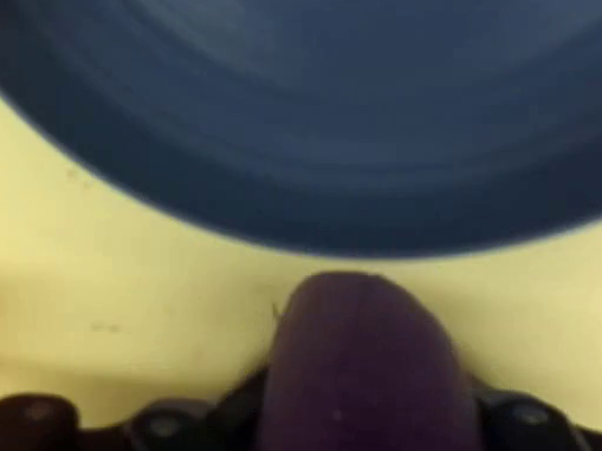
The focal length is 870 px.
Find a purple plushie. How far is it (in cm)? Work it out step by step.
Pixel: (370, 394)
Edges: (261, 417), (477, 420)
Size in the image = √((477 − 261)² + (420 − 417)²) = 216 px
Physical size ≈ 3.1 cm
Distance = focal length × physical size / size in the image = 870 × 3.1 / 216 = 12.5 cm
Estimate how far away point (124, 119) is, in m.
0.233
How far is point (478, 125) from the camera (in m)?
0.231
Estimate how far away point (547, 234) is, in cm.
21.2
